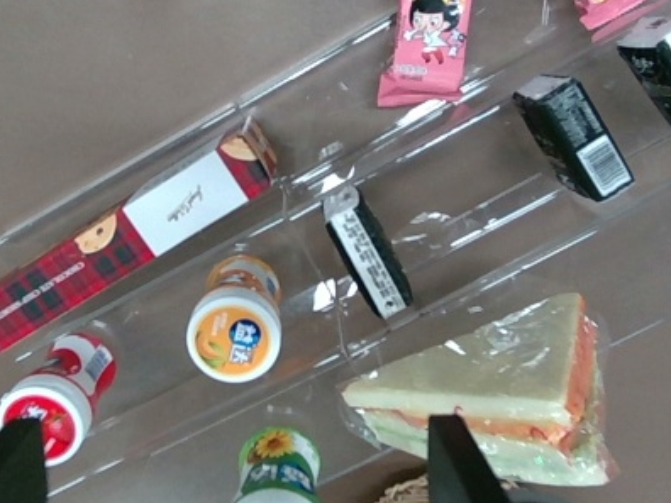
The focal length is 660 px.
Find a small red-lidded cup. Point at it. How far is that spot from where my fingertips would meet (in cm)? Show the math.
Where the fingertips would meet: pixel (242, 421), depth ≈ 15.5 cm
Small red-lidded cup: pixel (60, 395), depth ≈ 39.3 cm
Forward = object depth - fingertip depth = 39.3 - 15.5 = 23.8 cm
Right of the fingertips ≈ -12.5 cm
Down from the fingertips ≈ 6.7 cm
Straight-line distance = √(forward² + right² + down²) = √(23.8² + (-12.5)² + 6.7²) = 27.7 cm
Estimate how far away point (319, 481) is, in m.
0.421
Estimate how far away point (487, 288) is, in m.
0.392
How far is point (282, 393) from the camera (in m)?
0.410
